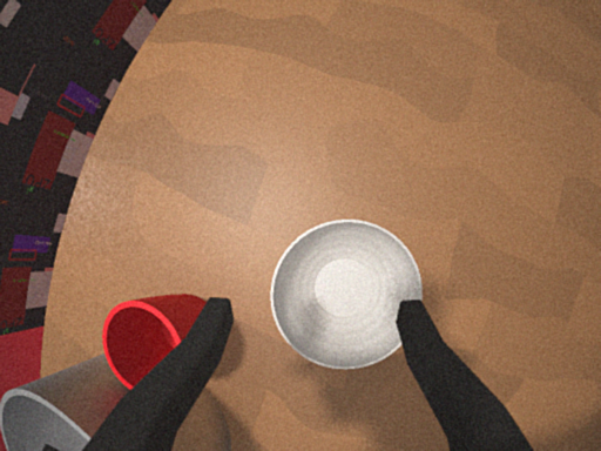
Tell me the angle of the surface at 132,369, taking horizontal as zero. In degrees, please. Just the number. 89
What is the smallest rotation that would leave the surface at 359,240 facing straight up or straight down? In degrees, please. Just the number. 57
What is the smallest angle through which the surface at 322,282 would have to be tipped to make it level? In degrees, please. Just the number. 2
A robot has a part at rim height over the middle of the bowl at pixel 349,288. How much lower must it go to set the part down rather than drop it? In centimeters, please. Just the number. 4.0
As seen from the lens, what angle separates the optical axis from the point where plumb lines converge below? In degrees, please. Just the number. 7
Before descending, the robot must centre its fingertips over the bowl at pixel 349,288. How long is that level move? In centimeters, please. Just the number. 1.5
